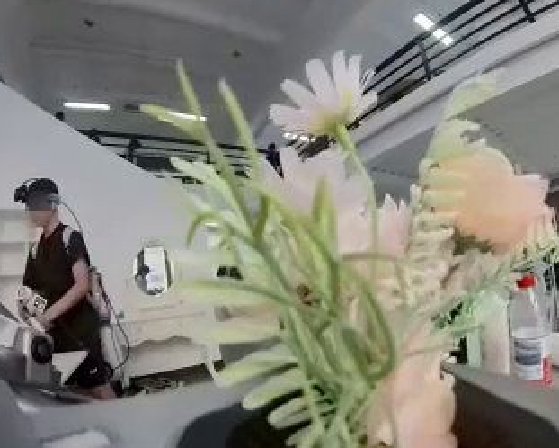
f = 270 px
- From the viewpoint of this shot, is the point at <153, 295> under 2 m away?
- no
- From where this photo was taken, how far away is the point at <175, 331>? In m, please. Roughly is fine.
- It's about 3.01 m away.
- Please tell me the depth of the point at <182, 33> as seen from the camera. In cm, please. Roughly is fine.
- Depth: 547 cm.
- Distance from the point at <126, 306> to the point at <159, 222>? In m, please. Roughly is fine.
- The distance is about 1.05 m.
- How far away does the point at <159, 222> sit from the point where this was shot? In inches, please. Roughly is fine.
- 136 in, roughly.
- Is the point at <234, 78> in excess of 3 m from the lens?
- yes
